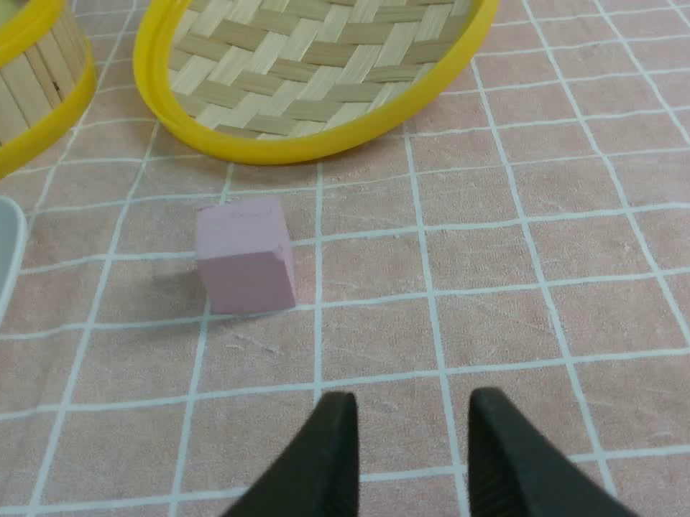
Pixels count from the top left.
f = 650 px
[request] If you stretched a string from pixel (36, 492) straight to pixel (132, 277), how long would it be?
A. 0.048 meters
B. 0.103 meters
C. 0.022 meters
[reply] B
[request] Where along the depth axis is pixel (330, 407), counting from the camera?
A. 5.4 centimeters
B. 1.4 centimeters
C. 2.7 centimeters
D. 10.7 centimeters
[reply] D
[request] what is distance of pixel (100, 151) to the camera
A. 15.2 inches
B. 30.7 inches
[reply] A
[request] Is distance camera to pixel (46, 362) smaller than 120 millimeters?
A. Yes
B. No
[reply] B
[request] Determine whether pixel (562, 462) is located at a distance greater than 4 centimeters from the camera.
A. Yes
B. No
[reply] A
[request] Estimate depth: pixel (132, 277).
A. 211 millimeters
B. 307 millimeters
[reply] B
